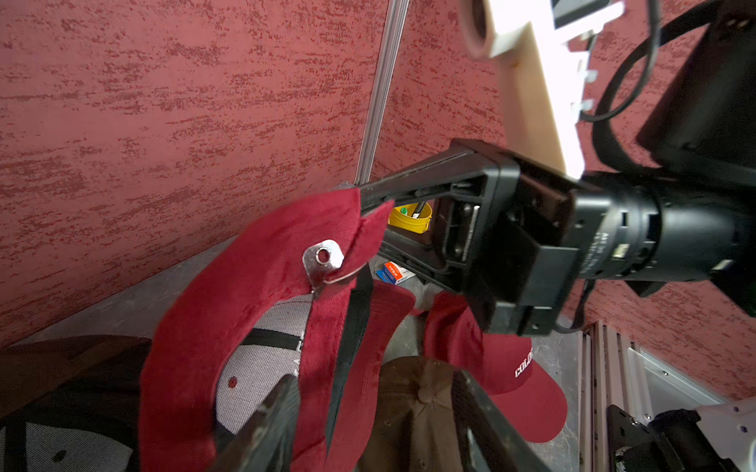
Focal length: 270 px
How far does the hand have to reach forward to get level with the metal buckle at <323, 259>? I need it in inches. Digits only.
1.4
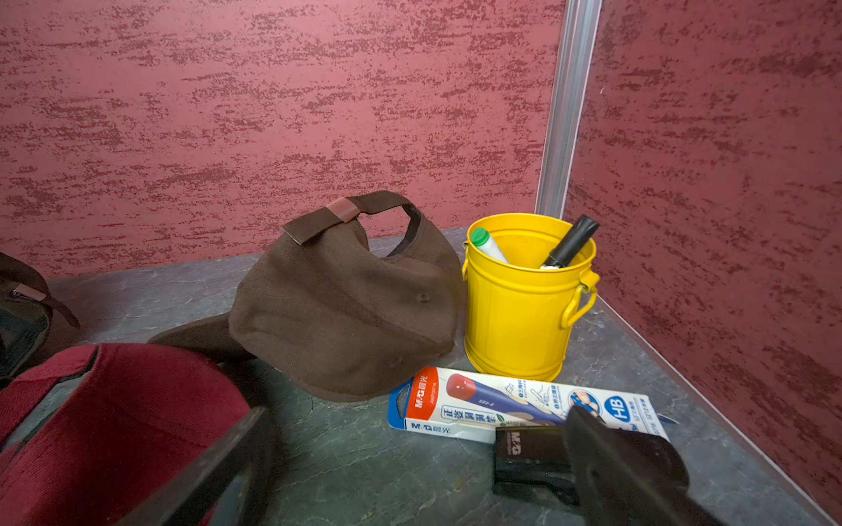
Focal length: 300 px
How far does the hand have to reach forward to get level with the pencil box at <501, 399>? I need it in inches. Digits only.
4.0
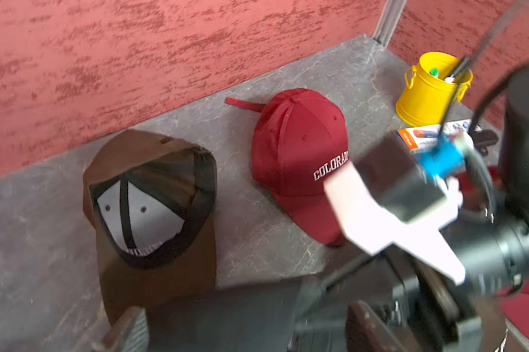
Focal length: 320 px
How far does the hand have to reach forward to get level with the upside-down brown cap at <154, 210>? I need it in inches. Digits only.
13.4
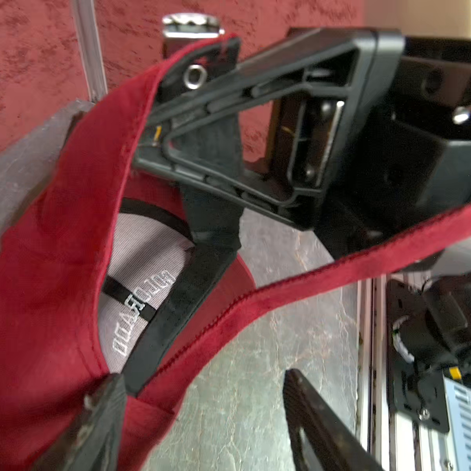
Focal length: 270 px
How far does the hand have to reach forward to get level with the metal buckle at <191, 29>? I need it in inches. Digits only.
1.7
